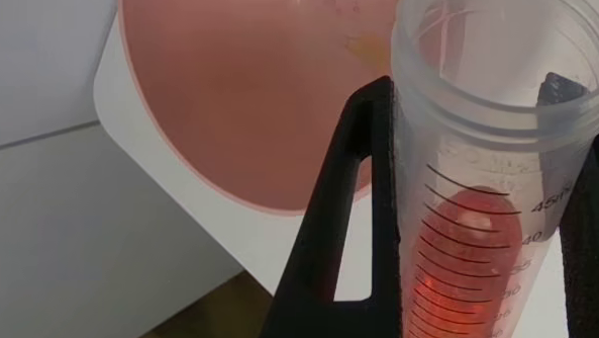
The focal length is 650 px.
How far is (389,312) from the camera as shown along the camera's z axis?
0.259 ft

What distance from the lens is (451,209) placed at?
104 mm

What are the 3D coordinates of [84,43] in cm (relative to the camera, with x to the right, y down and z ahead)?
(-12.4, -7.5, 40.7)

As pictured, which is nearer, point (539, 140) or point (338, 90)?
point (539, 140)

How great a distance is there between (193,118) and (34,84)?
14.7 cm

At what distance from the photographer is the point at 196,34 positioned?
311 millimetres

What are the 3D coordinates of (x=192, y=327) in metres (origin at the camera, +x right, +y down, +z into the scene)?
(-0.259, 0.398, 1.762)

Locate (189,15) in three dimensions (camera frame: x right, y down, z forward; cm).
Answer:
(-4.9, -7.1, 30.8)

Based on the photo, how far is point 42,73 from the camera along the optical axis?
402mm

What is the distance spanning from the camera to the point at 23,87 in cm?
39.8

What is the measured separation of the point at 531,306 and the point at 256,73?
6.82 inches

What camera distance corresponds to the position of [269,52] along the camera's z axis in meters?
0.321

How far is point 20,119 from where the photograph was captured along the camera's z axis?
0.416m

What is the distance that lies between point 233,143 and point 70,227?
0.286 meters

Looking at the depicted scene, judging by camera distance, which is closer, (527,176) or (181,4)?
(527,176)

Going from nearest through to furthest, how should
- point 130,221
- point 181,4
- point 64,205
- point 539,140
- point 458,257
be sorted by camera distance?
1. point 539,140
2. point 458,257
3. point 181,4
4. point 64,205
5. point 130,221

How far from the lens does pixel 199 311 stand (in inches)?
67.86

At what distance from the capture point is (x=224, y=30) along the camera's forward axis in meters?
0.316

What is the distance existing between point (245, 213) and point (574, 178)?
0.308m

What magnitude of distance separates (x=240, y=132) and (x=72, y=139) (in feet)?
0.653

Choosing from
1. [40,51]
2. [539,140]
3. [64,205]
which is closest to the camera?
[539,140]

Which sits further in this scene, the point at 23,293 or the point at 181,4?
the point at 23,293

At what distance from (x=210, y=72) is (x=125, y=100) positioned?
0.429 feet
